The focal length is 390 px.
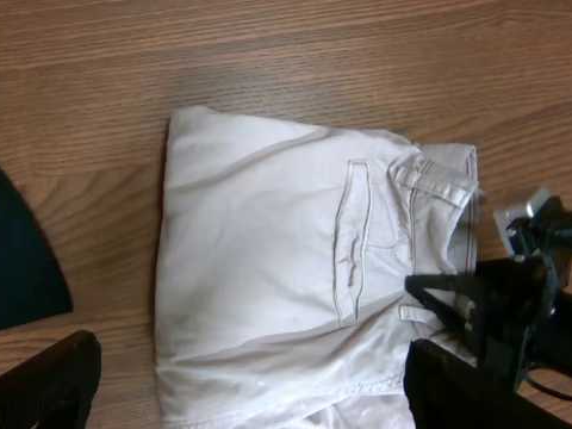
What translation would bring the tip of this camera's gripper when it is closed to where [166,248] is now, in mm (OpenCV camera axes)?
(-90, -6, 215)

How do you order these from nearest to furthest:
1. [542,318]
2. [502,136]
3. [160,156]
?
[542,318]
[160,156]
[502,136]

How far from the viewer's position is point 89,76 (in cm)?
30.2

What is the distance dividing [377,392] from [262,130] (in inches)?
9.75

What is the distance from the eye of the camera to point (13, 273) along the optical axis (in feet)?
0.969

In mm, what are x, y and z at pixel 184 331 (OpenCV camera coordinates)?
(-83, 95, 309)

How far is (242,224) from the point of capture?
31.9cm

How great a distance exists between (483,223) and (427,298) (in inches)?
4.03

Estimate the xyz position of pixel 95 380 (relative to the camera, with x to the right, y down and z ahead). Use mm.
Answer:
(-48, 42, 93)

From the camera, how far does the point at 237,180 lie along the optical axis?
31.7cm

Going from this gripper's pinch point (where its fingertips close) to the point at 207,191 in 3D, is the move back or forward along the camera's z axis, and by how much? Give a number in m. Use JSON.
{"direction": "forward", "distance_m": 0.218}

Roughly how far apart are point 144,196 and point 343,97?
19.4 cm

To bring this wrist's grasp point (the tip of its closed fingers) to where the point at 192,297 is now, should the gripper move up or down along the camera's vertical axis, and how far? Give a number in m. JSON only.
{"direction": "down", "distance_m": 0.034}

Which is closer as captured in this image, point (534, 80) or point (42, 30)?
point (42, 30)

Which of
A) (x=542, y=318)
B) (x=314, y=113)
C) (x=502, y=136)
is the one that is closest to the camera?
(x=542, y=318)

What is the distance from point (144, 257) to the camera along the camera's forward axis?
1.059 feet

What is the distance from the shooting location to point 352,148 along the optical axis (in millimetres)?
342

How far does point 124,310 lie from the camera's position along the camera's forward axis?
323mm

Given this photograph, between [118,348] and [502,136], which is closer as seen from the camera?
[118,348]

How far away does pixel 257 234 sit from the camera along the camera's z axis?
1.058 ft

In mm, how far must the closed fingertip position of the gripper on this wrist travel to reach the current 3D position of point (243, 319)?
230

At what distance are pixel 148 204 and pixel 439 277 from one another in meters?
0.251

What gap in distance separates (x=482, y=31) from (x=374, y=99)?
12.2 cm

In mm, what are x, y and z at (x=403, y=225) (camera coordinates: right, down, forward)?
(103, 10, 352)

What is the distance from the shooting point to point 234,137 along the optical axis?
317 millimetres

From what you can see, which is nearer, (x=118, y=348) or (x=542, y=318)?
(x=542, y=318)

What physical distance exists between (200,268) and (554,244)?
0.820 ft
